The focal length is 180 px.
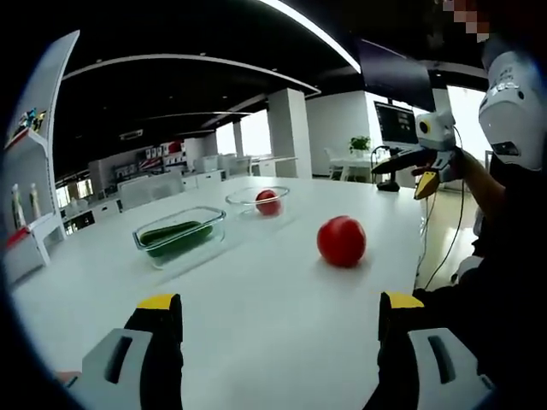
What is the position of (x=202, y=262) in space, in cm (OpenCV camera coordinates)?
(-13.9, 9.9, 29.3)

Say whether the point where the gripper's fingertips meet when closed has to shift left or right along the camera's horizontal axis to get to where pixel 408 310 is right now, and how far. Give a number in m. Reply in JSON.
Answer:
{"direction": "right", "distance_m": 0.068}

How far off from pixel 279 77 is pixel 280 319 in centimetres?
446.3

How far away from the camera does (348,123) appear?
420.0cm

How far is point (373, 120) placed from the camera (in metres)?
3.737

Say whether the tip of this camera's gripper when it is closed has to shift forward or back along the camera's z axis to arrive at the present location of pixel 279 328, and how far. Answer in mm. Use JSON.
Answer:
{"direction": "forward", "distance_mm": 37}

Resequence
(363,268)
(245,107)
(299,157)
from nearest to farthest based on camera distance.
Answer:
(363,268) < (299,157) < (245,107)

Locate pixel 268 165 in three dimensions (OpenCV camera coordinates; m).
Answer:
(-0.197, -0.783, 3.289)

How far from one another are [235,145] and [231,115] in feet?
3.459

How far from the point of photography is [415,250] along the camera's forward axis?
0.243 meters

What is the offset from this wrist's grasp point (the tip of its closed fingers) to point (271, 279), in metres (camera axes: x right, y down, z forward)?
(-0.009, 0.052, 0.118)

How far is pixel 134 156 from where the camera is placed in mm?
5050

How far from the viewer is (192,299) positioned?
204mm

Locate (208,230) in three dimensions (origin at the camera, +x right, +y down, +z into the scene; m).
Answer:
(-0.153, 0.049, 0.371)

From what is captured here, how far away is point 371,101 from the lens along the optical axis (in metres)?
3.581

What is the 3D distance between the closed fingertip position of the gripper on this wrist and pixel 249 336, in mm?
93

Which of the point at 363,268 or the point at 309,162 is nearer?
the point at 363,268

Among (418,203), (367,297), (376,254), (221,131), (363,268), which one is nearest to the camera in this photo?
(367,297)

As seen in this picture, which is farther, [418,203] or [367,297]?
[418,203]

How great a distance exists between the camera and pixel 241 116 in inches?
210.14

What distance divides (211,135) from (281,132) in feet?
9.381

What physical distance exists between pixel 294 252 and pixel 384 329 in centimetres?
24.7

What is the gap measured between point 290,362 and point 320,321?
0.193 feet

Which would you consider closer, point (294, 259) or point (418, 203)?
point (294, 259)

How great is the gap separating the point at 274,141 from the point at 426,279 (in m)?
4.350

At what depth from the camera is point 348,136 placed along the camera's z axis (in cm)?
431.2

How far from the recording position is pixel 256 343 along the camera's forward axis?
0.468ft
